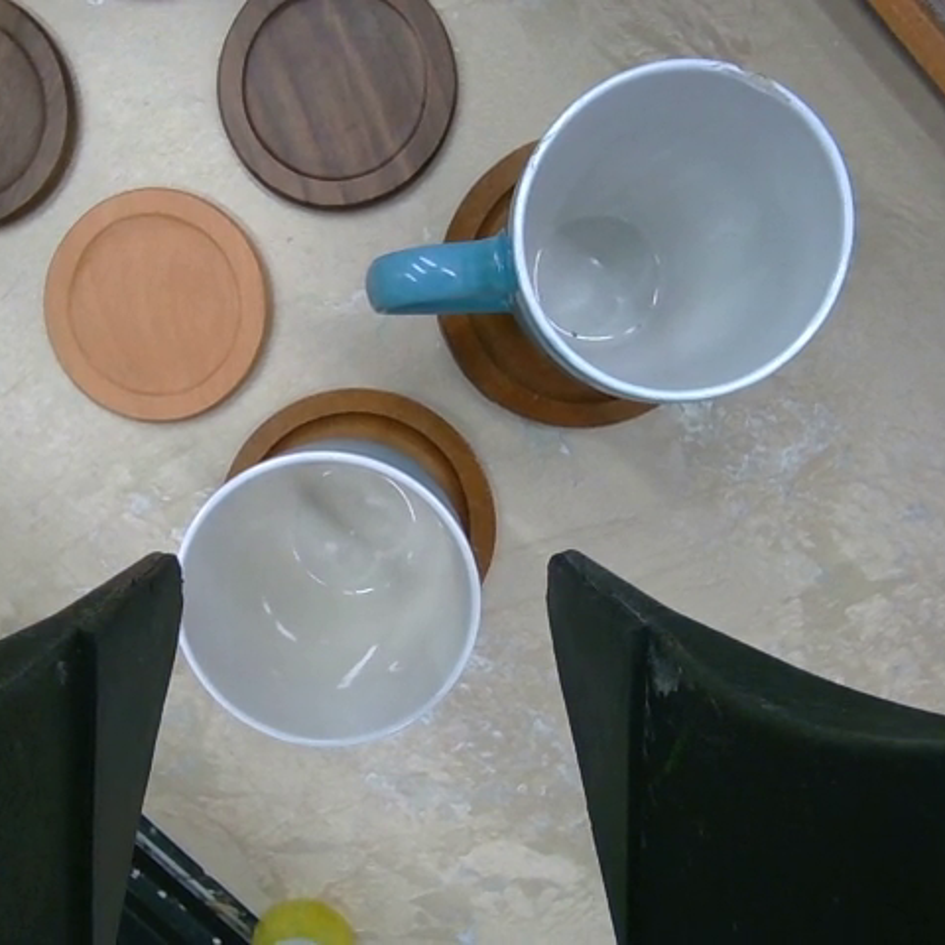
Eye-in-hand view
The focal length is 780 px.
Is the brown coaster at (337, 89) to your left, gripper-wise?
yes

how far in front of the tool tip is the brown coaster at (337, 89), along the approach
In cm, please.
21.4 centimeters

